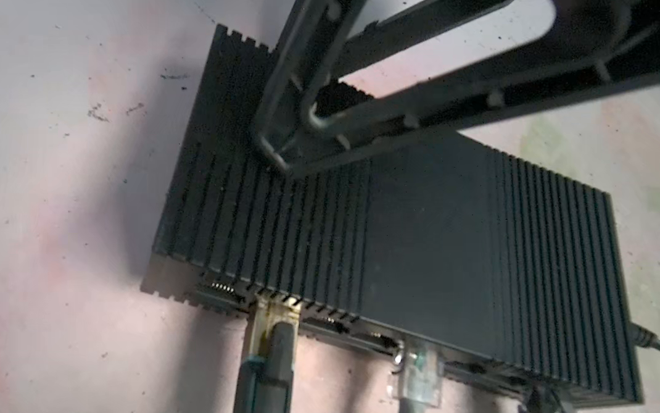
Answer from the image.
Input: Camera-to-spot at pixel (562, 323) range?
[1] 10.3 inches
[2] 5.1 inches
Output: 2
Input: Need to know the nearer one: the spot at pixel (110, 278) or the spot at pixel (593, 18).
[1] the spot at pixel (110, 278)
[2] the spot at pixel (593, 18)
Output: 2
Input: Determine the additional camera distance of the spot at pixel (531, 323) over the spot at pixel (332, 296).
[1] 0.5 inches
[2] 0.9 inches
Output: 2
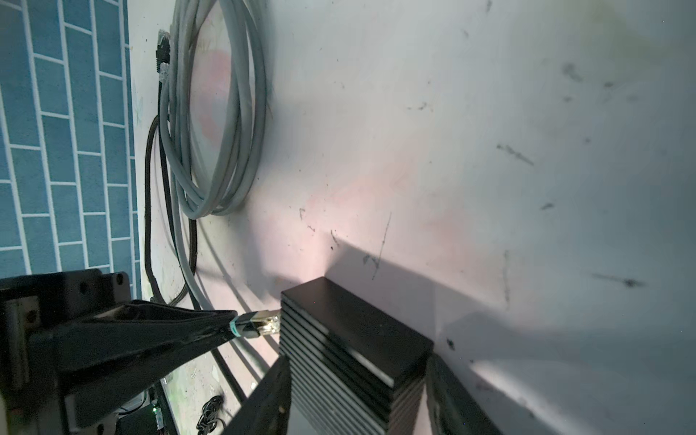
Input: Camera-to-spot at pixel (645, 65) range?
[1] 4.4 inches
[2] 1.1 inches
[3] 0.6 inches
[4] 2.2 inches
Output: 4
Input: Need to know the nearer one: the spot at pixel (219, 207) or the spot at pixel (260, 24).
[1] the spot at pixel (219, 207)
[2] the spot at pixel (260, 24)
Output: 2
Input: Determine the additional camera distance of the spot at pixel (269, 96) over the spot at pixel (519, 39).
[1] 1.7 inches
[2] 0.9 inches
[3] 3.4 inches
[4] 6.7 inches
Output: 3
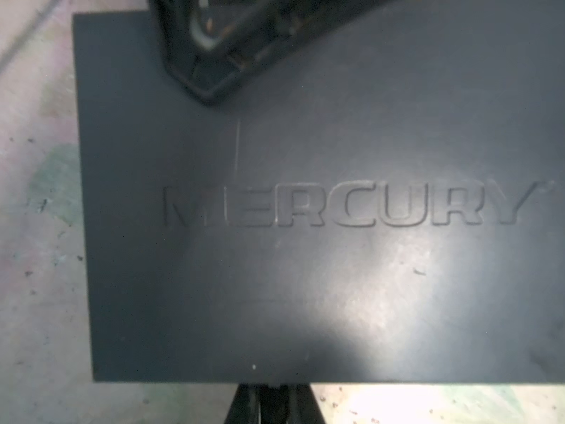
Input: Camera-to-spot at pixel (289, 397) range?
[1] 4.5 inches
[2] 2.8 inches
Output: 2
